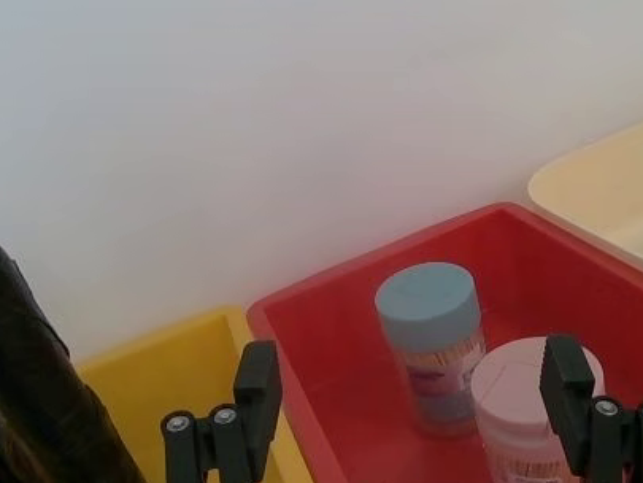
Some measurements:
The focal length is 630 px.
Of point <184, 378> and point <583, 280>, the one in front from the camera's view is point <583, 280>.
Point <34, 148> lies at a distance from point <97, 256> of about 65 millimetres.
The photo places point <137, 10> at a depth of 332 millimetres.
As the crow flies, point <583, 280> to point <137, 10> is 270 millimetres.
From the lens, point <342, 11> is about 366 millimetres away.
